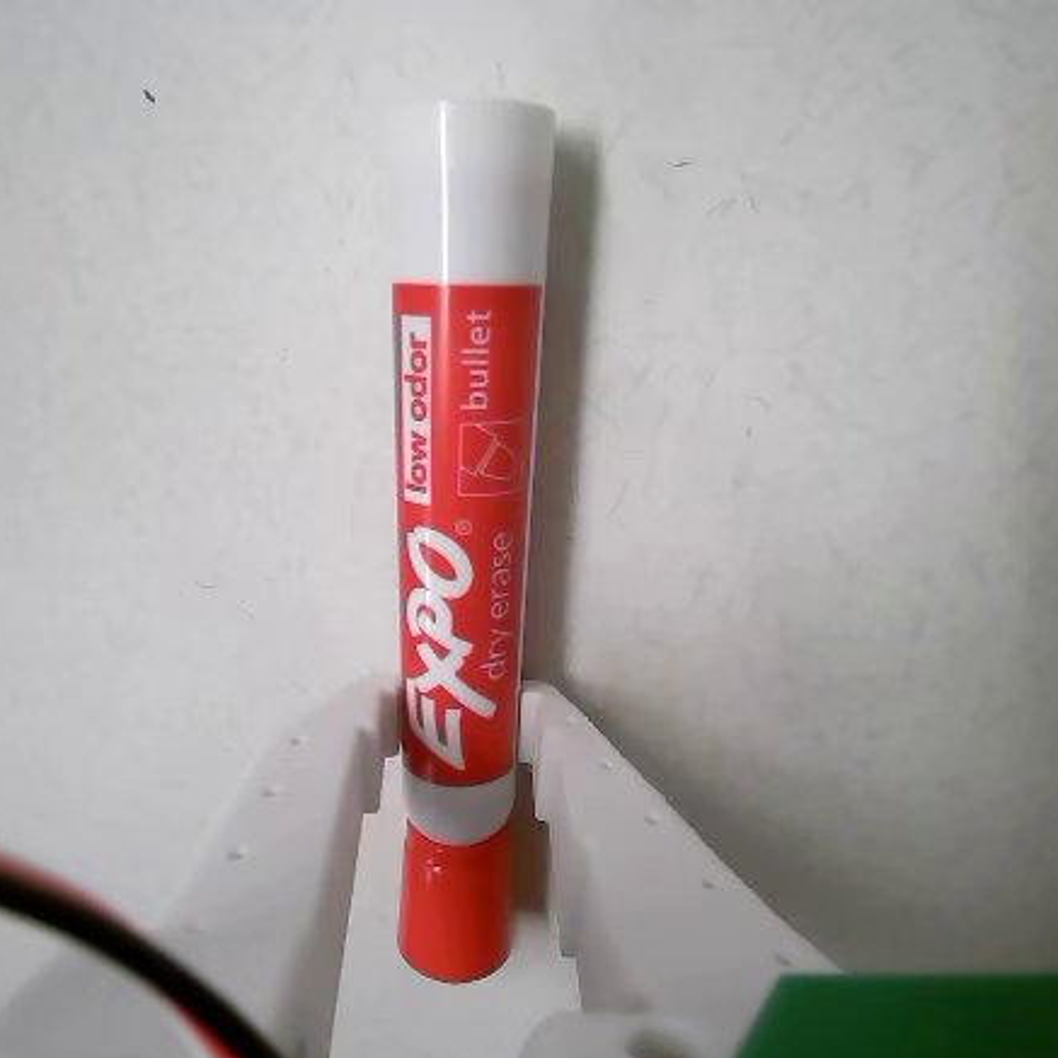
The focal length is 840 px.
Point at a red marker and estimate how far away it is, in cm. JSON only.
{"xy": [473, 158], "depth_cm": 9.2}
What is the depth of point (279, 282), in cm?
11.3
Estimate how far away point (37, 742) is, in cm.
15.6
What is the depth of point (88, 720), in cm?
15.0
